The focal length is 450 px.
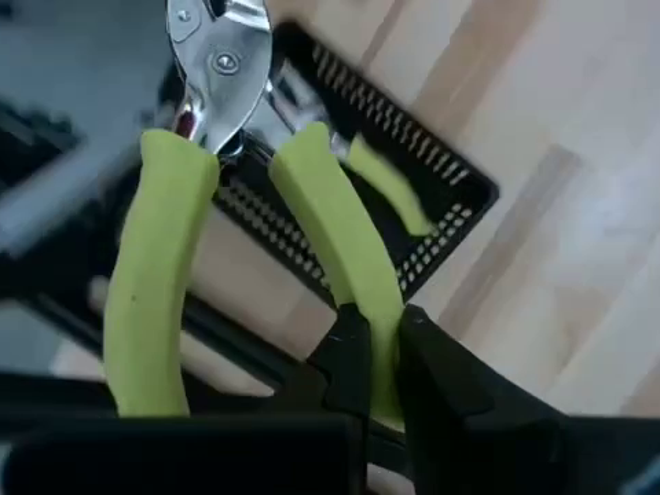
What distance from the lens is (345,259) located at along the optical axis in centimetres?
9.9

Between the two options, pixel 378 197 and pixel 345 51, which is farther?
pixel 345 51

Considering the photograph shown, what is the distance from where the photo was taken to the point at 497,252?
0.288 meters

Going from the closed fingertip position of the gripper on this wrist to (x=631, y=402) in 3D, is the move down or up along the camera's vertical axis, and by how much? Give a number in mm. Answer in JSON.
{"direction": "down", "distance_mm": 82}

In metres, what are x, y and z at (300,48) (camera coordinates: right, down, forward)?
(-0.018, -0.121, 0.272)

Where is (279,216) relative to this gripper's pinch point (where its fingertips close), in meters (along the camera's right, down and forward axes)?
(-0.044, -0.038, 0.166)

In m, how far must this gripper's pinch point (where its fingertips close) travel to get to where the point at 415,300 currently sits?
0.198

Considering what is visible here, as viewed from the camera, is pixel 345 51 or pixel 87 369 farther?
pixel 87 369

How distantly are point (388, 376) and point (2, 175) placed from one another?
1.155 feet

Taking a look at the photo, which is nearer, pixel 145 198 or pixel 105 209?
pixel 145 198

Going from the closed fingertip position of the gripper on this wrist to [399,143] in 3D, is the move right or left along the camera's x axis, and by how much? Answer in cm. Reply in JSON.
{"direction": "right", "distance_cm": 2.7}

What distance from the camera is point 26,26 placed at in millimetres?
336

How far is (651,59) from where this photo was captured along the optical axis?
0.262 metres

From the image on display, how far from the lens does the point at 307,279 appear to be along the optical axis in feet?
0.906

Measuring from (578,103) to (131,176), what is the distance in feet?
0.939

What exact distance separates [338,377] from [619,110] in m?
0.285

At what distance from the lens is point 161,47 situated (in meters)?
0.317

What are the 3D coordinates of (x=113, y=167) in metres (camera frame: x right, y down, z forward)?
(-0.135, -0.050, 0.280)

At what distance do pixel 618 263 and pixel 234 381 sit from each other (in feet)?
0.875

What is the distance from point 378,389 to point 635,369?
268 millimetres

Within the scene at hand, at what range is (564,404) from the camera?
0.290 metres

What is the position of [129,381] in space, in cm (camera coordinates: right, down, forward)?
(-4.3, 2.9, 9.6)

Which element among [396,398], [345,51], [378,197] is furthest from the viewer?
[345,51]

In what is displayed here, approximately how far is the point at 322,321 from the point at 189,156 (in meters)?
0.226

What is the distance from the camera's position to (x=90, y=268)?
0.984 feet

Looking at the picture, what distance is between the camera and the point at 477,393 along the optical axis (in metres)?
0.063

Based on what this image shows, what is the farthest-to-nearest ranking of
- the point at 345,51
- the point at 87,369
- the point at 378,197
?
the point at 87,369 > the point at 345,51 > the point at 378,197
